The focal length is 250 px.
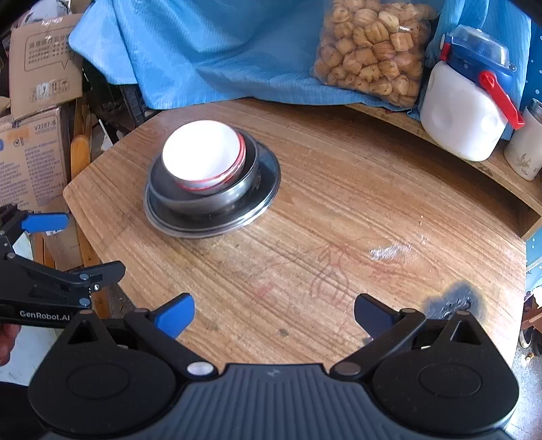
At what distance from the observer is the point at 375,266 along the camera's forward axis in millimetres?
240

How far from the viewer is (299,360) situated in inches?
7.69

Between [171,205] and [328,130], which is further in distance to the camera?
[328,130]

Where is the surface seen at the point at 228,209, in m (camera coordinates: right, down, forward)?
(-0.045, -0.024, 0.245)

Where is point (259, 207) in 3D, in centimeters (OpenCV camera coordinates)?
(-1.5, -2.7, 25.0)

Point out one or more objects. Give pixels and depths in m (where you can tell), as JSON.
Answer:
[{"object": "blue lid", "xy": [470, 61]}, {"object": "wooden table", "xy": [339, 217], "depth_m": 0.278}, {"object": "red band", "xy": [242, 149]}, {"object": "dark bowl", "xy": [203, 200], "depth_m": 0.223}]

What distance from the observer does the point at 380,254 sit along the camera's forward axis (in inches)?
9.75

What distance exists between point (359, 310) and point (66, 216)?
28.4cm

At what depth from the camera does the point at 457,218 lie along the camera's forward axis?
267 millimetres

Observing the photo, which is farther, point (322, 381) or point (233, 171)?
point (233, 171)

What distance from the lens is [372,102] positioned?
298 millimetres

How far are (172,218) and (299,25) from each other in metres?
0.394

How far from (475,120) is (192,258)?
34.5cm

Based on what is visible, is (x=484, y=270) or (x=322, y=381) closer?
(x=322, y=381)

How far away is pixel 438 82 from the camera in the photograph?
19.8cm

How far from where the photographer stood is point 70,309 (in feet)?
0.399

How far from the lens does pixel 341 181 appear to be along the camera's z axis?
30.9 cm

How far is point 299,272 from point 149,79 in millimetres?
460
